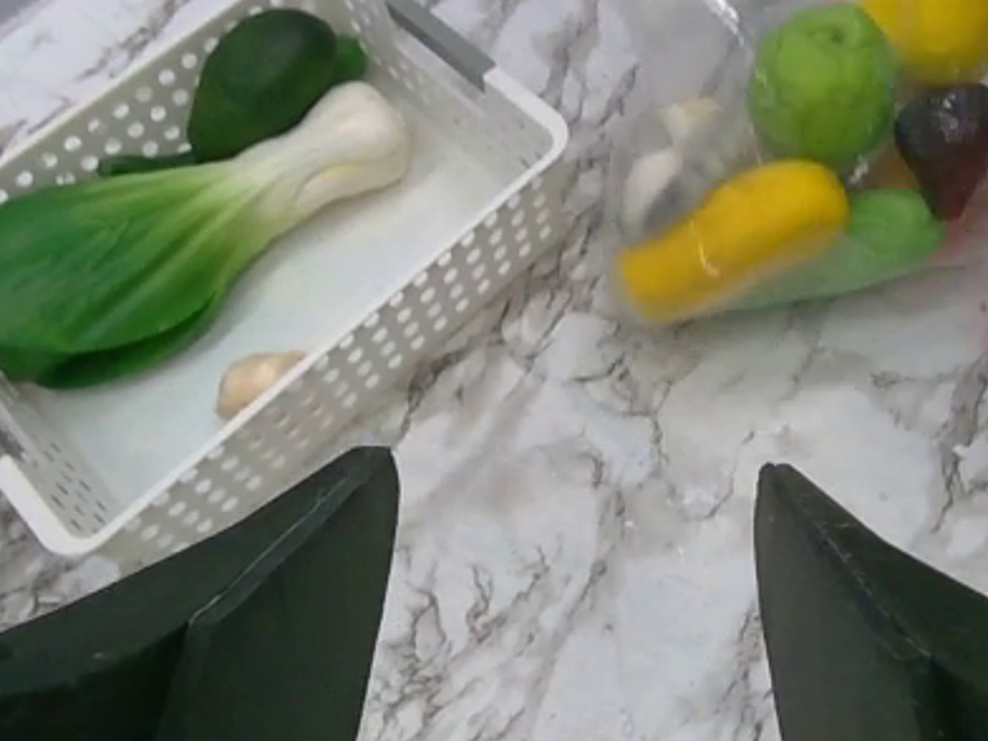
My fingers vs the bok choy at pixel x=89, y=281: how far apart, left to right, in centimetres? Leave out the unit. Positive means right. -24.7
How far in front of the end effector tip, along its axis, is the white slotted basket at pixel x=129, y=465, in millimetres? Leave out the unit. 201
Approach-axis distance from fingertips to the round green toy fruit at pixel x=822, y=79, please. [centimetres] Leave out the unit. 28.8
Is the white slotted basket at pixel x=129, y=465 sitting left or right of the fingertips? left
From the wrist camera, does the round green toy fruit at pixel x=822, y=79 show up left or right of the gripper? right
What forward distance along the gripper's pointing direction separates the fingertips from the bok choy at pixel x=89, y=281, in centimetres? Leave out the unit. 25.6
